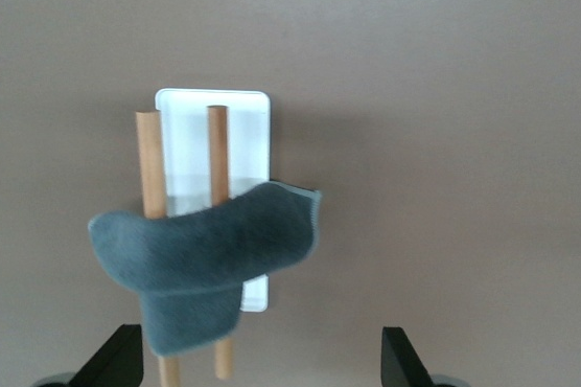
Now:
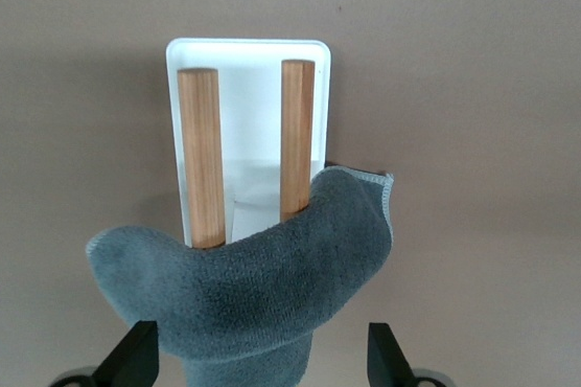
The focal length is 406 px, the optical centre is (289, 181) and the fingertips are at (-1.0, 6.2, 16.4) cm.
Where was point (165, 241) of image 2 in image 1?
[132, 216]
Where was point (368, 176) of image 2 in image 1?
[300, 191]
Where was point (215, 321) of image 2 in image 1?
[153, 265]
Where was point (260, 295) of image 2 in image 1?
[184, 252]
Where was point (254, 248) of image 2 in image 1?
[182, 221]
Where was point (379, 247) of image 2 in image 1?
[298, 241]
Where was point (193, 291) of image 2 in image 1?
[141, 244]
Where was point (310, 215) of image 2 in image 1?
[227, 206]
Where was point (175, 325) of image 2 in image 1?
[131, 268]
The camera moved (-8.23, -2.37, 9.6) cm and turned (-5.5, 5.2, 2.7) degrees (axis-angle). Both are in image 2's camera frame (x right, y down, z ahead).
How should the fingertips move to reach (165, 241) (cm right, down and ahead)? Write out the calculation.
Match in image 1: (132, 216)
Lens distortion: small
With the camera's turn undone = (132, 216) rotated by (5.5, -5.2, -2.7) degrees = (90, 186)
Parallax in x = 90 - 165 = -75 px
Pixels from centre = 90 - 289 = -199 px
Depth = (focal length × move right - pixels from centre × move ahead) / parallax = (406 × (-8.23) - (-199) × 9.6) / (-75) = (-3341.38 - (-1910.4)) / (-75) = -1430.98 / (-75) = 19.1 cm
Right of the camera = (x - centre x) × depth / focal length = (165 - 289) × 19.1 / 406 = -5.8 cm
Down from the camera = (y - centre y) × depth / focal length = (241 - 181) × 19.1 / 406 = 2.8 cm
Offset = (right, down, depth) - fingertips = (-5.8, 2.8, 19.1) - (-1.0, 6.2, 16.4) = (-4.8, -3.4, 2.7) cm
Between the fingers? no
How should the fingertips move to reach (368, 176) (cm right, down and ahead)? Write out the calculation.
Match in image 1: (300, 191)
Lens distortion: small
With the camera's turn undone = (300, 191) rotated by (5.5, -5.2, -2.7) degrees = (263, 152)
Parallax in x = 263 - 368 = -105 px
Pixels from centre = 263 - 289 = -26 px
Depth = (focal length × move right - pixels from centre × move ahead) / parallax = (406 × (-8.23) - (-26) × 9.6) / (-105) = (-3341.38 - (-249.6)) / (-105) = -3091.78 / (-105) = 29.4 cm
Right of the camera = (x - centre x) × depth / focal length = (368 - 289) × 29.4 / 406 = 5.7 cm
Down from the camera = (y - centre y) × depth / focal length = (176 - 181) × 29.4 / 406 = -0.4 cm
Offset = (right, down, depth) - fingertips = (5.7, -0.4, 29.4) - (-1.0, 6.2, 16.4) = (6.7, -6.6, 13.0) cm
Between the fingers? no
